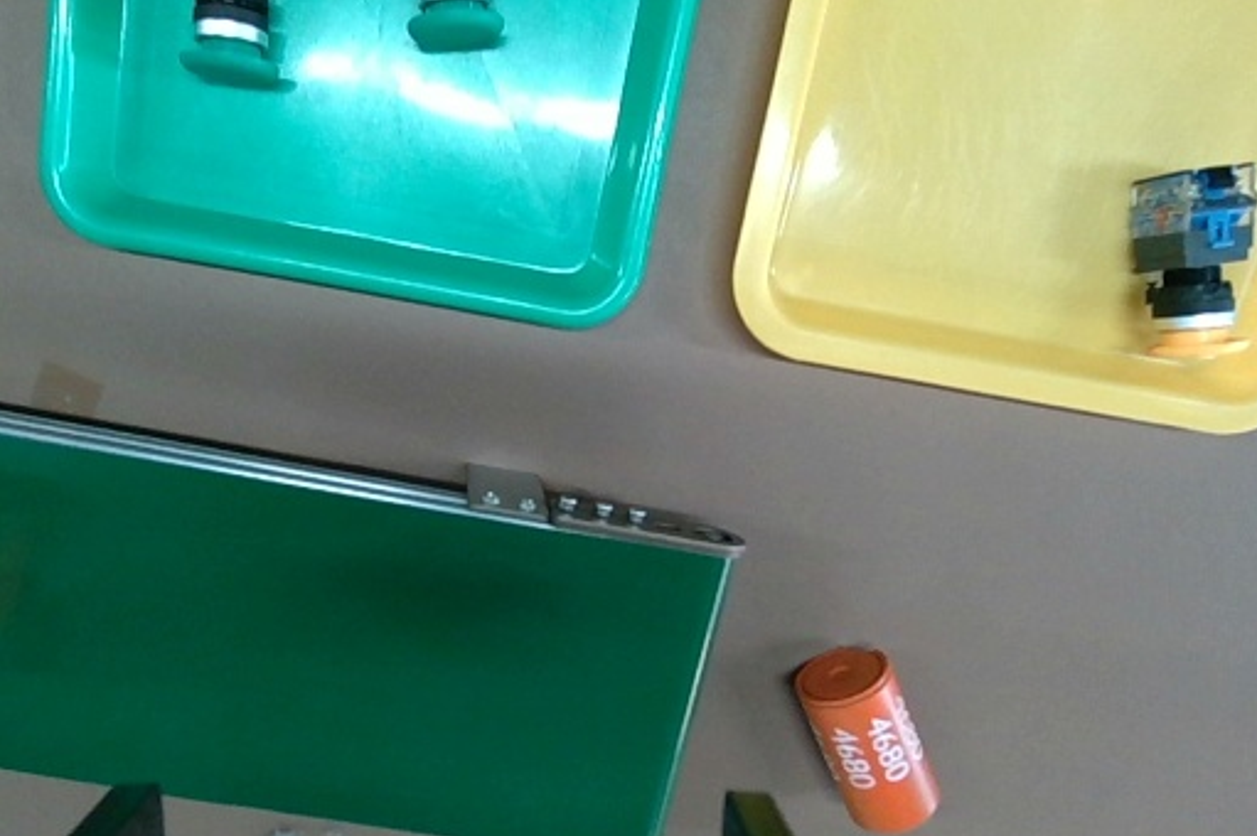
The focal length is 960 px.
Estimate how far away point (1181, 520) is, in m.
0.456
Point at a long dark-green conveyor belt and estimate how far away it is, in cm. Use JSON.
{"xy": [340, 640], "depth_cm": 39.3}
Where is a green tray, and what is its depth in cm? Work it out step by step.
Location: (389, 170)
Edge pixels: (44, 63), (678, 103)
Size in pixels = √((678 - 44)² + (103 - 63)²) = 635 px
Actual size ≈ 25.5 cm
Distance = focal length × actual size / size in pixels = 960 × 25.5 / 635 = 38.6 cm
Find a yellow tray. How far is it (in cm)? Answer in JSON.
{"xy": [953, 121], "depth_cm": 40.8}
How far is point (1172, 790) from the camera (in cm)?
49.4
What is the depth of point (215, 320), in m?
0.429
